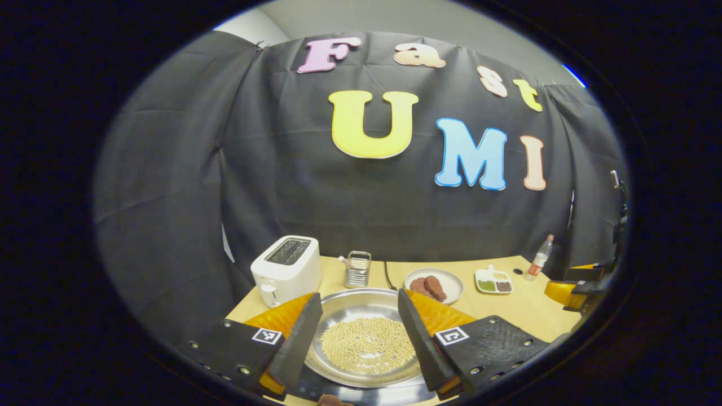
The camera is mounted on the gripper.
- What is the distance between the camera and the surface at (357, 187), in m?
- 0.734 m.
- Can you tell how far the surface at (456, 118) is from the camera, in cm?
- 62.1 cm.
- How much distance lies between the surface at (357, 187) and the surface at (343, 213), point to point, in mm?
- 140 mm.
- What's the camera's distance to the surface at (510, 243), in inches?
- 29.7 in.
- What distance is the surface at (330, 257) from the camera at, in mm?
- 808 mm.
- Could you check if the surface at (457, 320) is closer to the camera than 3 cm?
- Nope.
